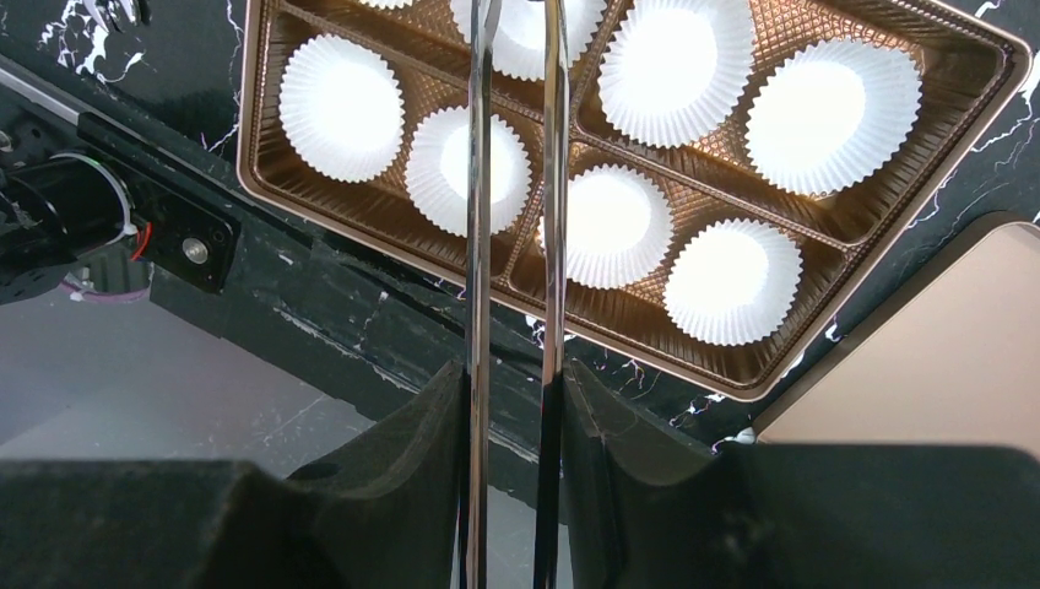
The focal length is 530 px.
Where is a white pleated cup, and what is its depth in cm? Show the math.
Pixel: (835, 107)
Opposite edges: (815, 195), (850, 39)
Size in pixels = sqrt((850 - 815)^2 + (195 - 39)^2) = 160 px
Actual size: about 7.0 cm
Distance = focal length * actual size / size in pixels = 530 * 7.0 / 160 = 23.2 cm
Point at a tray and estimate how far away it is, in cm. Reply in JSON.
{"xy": [846, 226], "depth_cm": 26.4}
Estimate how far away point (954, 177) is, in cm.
27.7
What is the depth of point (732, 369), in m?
0.309
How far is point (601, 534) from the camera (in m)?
0.076
